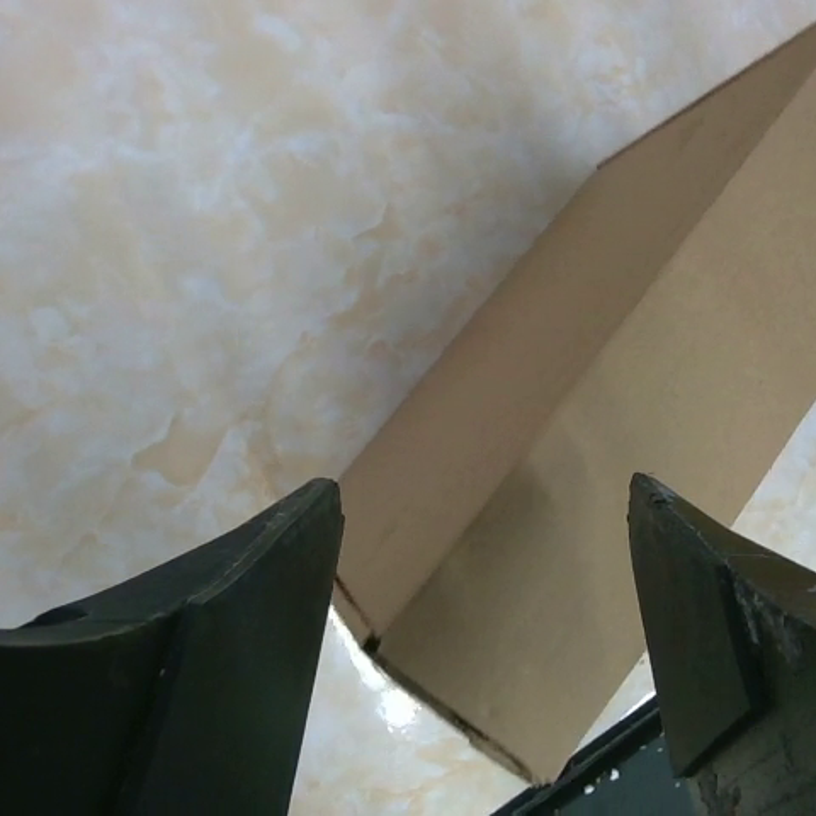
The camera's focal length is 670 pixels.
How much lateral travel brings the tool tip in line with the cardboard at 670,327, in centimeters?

Right by 5.2 cm

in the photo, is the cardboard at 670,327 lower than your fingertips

No

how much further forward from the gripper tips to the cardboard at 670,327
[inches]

2.1 in

